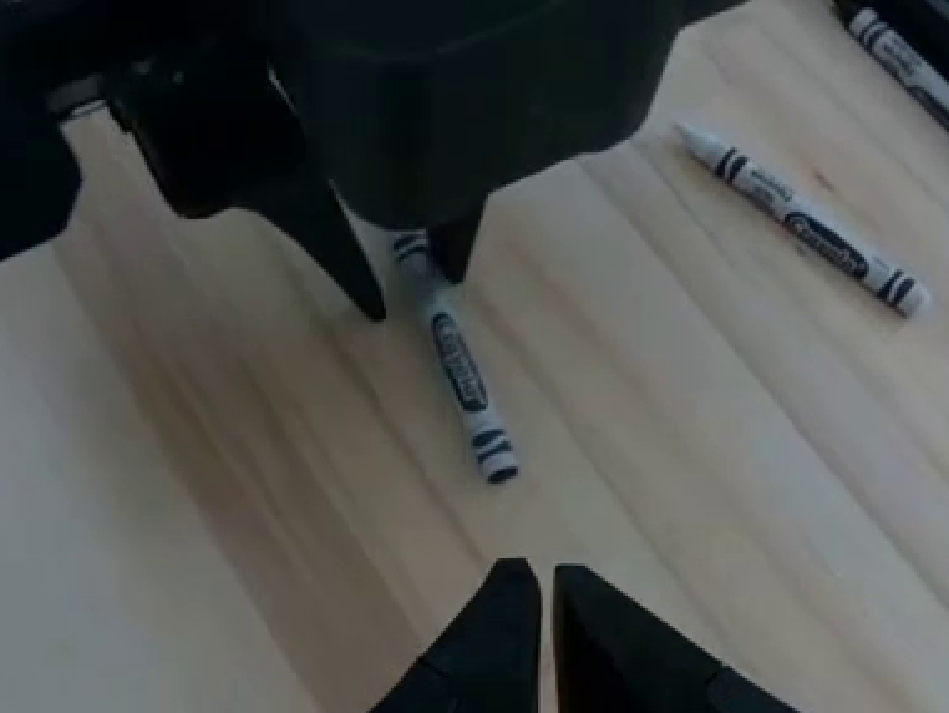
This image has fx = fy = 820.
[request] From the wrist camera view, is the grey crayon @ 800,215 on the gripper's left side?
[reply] nope
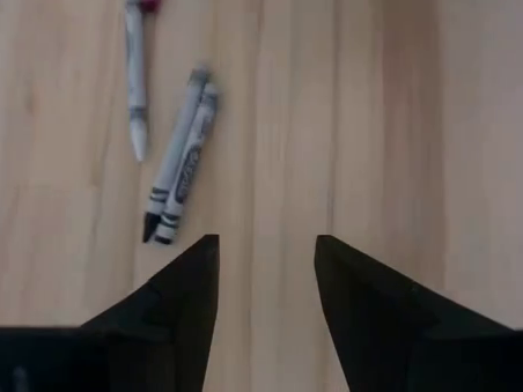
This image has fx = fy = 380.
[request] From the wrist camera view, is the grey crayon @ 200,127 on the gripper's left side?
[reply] yep
